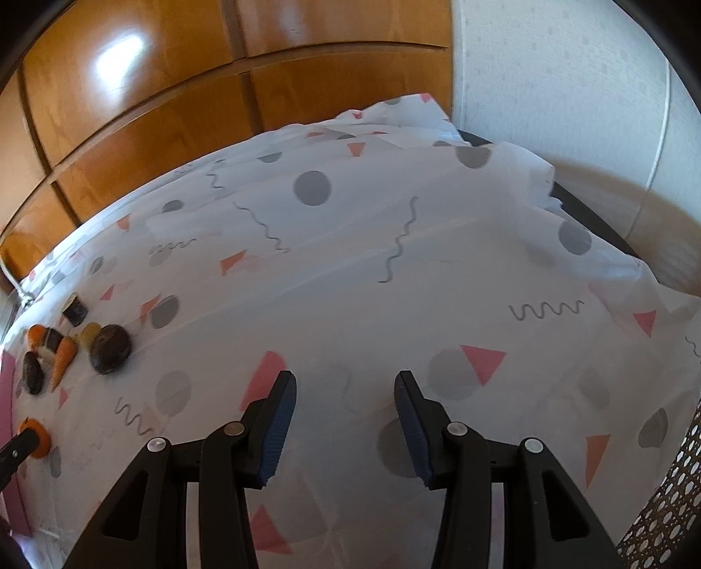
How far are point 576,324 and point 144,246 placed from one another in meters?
0.416

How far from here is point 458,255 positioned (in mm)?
178

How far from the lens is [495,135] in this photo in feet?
1.193

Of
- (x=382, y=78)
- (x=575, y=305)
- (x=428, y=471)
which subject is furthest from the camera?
(x=382, y=78)

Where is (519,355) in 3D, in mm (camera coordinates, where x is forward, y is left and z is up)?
(129, -100, -29)

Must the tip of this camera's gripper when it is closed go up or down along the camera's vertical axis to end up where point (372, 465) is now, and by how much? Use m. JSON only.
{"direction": "down", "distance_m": 0.036}

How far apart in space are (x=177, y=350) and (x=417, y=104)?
15.72 inches

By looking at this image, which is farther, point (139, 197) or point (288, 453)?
point (139, 197)

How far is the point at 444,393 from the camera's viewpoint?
0.123 m

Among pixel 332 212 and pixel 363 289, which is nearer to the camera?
pixel 363 289

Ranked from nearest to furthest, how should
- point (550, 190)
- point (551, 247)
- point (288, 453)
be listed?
point (288, 453) → point (551, 247) → point (550, 190)

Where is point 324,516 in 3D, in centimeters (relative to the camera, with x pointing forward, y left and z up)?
(9.2, 0.9, -9.3)

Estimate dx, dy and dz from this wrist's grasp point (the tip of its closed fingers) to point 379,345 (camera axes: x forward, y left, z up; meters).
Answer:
(0.016, -0.018, 0.015)

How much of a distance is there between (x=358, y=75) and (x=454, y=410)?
0.483 meters

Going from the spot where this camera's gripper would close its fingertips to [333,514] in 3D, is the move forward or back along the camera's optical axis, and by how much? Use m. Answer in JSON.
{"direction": "back", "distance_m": 0.037}

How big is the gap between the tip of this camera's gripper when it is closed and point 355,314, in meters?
0.044

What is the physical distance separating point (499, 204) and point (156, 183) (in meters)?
0.463

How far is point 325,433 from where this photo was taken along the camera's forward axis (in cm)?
11.7

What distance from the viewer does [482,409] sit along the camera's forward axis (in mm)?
114

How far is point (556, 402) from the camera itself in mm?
106

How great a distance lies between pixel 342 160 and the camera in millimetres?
198

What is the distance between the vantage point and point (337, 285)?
0.174 meters

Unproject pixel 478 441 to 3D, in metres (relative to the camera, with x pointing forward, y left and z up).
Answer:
(0.067, -0.040, -0.041)

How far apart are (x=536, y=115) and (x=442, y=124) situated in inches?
6.69

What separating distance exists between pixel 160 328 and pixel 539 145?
21.28 inches

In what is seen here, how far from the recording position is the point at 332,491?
9.9cm

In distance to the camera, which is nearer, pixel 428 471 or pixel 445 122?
pixel 428 471
